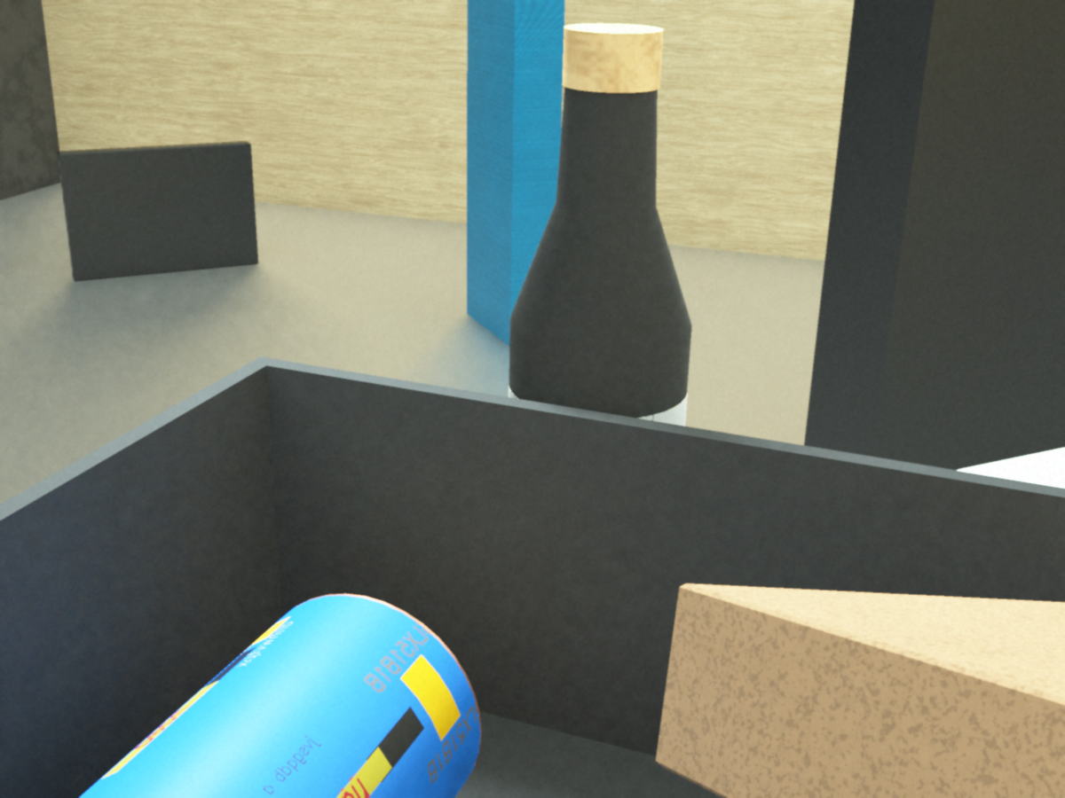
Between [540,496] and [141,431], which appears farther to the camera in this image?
[540,496]

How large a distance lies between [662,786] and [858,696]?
221 millimetres

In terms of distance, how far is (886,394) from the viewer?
1.761 m

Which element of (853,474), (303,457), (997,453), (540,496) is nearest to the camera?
(853,474)

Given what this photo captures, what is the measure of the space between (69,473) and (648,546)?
17.1 cm

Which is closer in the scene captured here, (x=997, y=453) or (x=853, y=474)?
(x=853, y=474)

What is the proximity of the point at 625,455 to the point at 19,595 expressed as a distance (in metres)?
0.174

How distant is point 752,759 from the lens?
20.9 cm

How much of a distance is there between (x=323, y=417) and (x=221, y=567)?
5.9cm

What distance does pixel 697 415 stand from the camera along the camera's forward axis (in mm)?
2521

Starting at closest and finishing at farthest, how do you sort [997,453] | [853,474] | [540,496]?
1. [853,474]
2. [540,496]
3. [997,453]

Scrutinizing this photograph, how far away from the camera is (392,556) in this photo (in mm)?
424

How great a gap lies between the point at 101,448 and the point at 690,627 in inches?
7.76

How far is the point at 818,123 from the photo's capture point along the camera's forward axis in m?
3.520

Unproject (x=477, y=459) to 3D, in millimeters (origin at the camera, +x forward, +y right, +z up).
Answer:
(398, -18, -20)

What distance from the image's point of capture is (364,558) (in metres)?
0.428

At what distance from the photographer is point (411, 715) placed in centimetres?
29.6

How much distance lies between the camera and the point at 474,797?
0.392 m

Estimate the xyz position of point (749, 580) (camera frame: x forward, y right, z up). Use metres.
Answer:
(0.377, 0.066, -0.055)

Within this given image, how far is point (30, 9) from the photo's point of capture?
13.593ft

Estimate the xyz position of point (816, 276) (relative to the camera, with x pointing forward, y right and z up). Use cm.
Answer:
(349.4, 79.9, 34.6)

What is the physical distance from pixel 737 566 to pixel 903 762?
19.4cm
